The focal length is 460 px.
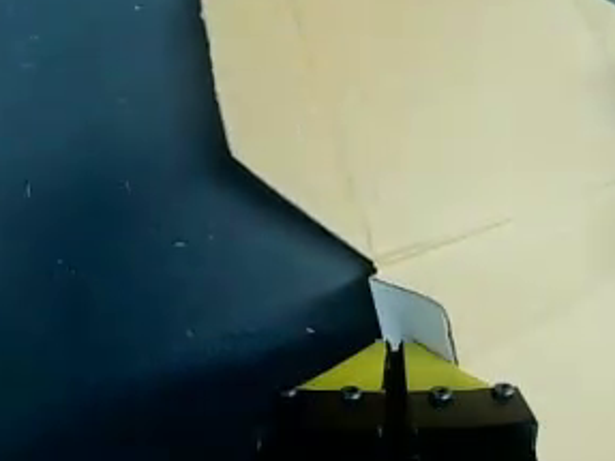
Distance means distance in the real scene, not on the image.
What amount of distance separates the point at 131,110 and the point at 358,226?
0.258 feet

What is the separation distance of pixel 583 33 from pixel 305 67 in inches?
7.16

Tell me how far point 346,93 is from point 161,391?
11.0 cm

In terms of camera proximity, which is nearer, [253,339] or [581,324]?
[253,339]

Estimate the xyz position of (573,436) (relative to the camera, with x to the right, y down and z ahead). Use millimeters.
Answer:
(106, 90, 151)

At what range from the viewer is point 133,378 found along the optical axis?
112 mm

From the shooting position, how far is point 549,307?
0.159 meters

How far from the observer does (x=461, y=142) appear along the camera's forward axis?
0.160 metres

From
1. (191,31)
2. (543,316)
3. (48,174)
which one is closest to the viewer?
(48,174)

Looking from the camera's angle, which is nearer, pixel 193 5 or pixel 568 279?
pixel 193 5

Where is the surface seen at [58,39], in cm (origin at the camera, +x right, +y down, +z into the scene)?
(-8.4, -5.8, 12.1)

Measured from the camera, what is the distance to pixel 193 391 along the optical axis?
117mm

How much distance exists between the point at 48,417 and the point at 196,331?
0.052 meters

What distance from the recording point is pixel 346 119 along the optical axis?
5.70 inches

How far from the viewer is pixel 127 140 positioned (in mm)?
124

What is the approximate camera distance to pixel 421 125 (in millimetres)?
155

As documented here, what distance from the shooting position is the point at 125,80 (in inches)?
4.98

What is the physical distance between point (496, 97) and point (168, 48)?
0.429 ft

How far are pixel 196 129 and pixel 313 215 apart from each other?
0.145ft

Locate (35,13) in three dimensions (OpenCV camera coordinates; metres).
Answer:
(-0.096, -0.068, 0.119)

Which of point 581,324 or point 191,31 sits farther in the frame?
point 581,324

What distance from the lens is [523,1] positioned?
19.4 cm

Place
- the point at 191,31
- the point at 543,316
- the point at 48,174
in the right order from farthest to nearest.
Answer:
1. the point at 543,316
2. the point at 191,31
3. the point at 48,174
